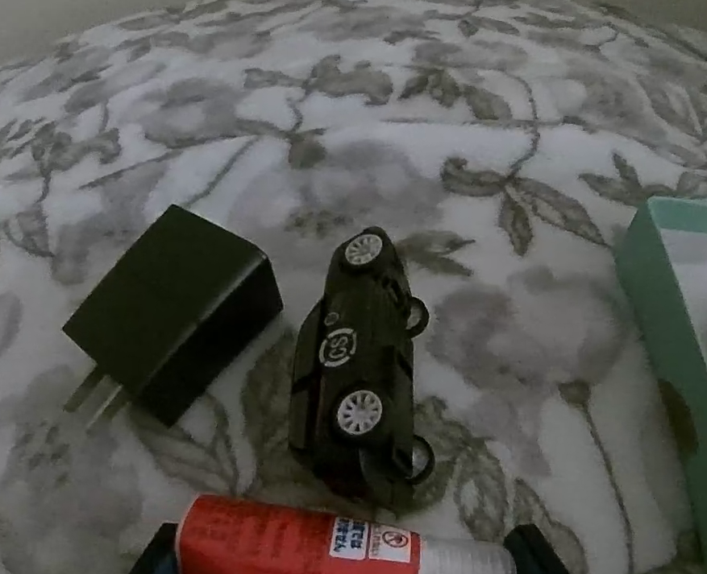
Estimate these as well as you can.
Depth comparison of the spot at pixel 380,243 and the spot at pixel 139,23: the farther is the spot at pixel 139,23.
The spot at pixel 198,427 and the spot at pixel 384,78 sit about 193 mm from each other.
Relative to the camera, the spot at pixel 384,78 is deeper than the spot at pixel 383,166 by 54 mm.
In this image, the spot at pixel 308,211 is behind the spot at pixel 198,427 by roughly 49 mm.
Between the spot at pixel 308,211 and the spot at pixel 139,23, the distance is 292 mm.
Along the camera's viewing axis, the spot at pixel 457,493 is 119 mm out.
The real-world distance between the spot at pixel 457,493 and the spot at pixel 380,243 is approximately 68 mm.
